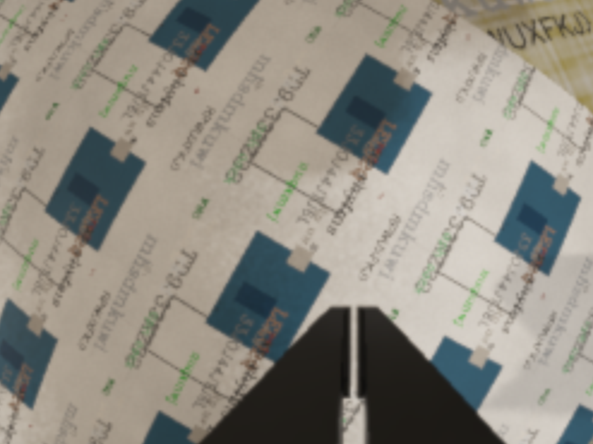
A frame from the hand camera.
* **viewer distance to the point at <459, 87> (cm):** 11.7
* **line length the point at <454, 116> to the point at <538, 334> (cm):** 7.4
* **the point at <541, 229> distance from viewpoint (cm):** 11.5
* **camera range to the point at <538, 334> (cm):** 11.3
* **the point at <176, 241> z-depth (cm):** 11.5
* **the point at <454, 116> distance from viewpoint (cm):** 11.7
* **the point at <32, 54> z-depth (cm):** 11.8
